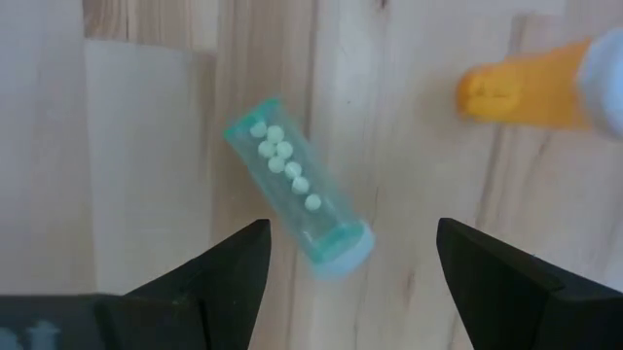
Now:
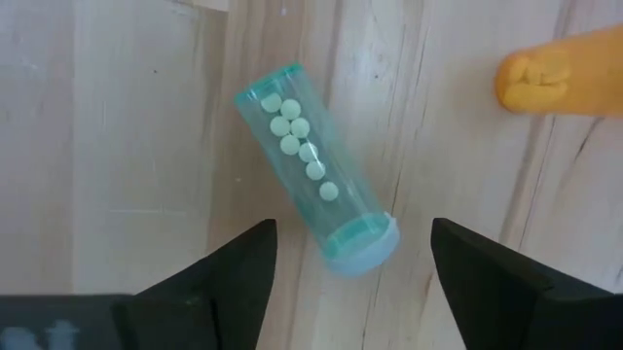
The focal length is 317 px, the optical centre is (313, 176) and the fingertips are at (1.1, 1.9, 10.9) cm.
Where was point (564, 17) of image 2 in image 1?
[517, 33]
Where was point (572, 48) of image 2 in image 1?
[522, 66]
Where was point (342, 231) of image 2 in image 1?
[324, 239]
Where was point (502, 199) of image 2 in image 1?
[474, 197]
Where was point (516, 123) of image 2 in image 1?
[480, 131]
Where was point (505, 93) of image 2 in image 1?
[467, 105]
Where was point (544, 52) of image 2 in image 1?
[497, 70]
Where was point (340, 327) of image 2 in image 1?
[333, 323]
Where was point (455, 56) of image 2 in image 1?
[419, 75]
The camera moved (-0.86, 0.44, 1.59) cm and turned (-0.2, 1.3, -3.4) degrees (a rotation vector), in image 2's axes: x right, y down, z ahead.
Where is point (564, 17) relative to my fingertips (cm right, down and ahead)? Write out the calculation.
In image 1: (517, 33)
Lens distortion: small
Without the rotation = (517, 33) rotated by (0.2, -1.3, 3.4) degrees = (515, 46)
Disparity in x = 515 - 564 = -49 px
Pixels from centre = 515 - 313 = 202 px
Depth = (focal length · move right - pixels from centre · move ahead) / disparity = (317 · (-0.86) - 202 · 1.59) / (-49) = (-272.62 - 321.18) / (-49) = -593.8 / (-49) = 12.1 cm
Right of the camera ≈ 9.7 cm
Down from the camera ≈ -6.2 cm
From the fingertips = (right, down, depth) - fingertips = (9.7, -6.2, 12.1) - (1.1, 1.9, 10.9) = (8.6, -8.1, 1.2) cm
Between the fingers? no
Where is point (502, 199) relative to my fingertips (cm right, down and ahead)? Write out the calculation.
In image 1: (474, 197)
Lens distortion: small
Without the rotation = (474, 197) rotated by (0.2, -1.3, 3.4) degrees = (464, 205)
Disparity in x = 464 - 502 = -38 px
Pixels from centre = 464 - 313 = 151 px
Depth = (focal length · move right - pixels from centre · move ahead) / disparity = (317 · (-0.86) - 151 · 1.59) / (-38) = (-272.62 - 240.09) / (-38) = -512.71 / (-38) = 13.5 cm
Right of the camera = (x - centre x) · depth / focal length = (502 - 313) · 13.5 / 317 = 8.0 cm
Down from the camera = (y - centre y) · depth / focal length = (199 - 176) · 13.5 / 317 = 1.0 cm
From the fingertips = (right, down, depth) - fingertips = (8.0, 1.0, 13.5) - (1.1, 1.9, 10.9) = (6.9, -0.9, 2.6) cm
Between the fingers? no
